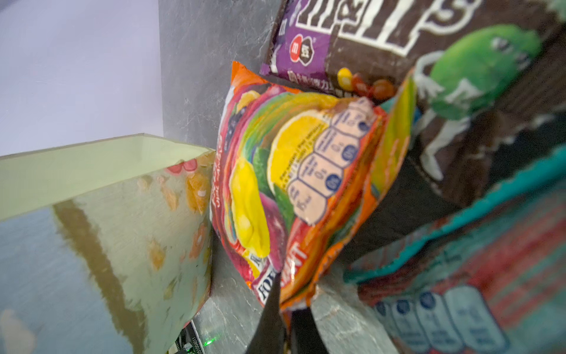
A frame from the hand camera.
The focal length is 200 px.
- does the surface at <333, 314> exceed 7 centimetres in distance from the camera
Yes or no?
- yes
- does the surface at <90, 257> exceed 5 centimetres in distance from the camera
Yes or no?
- yes
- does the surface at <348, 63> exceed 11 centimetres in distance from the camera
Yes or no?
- no
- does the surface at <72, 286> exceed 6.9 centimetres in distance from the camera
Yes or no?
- yes
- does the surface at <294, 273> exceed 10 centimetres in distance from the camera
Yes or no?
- no
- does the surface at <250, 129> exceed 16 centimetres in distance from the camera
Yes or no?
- no
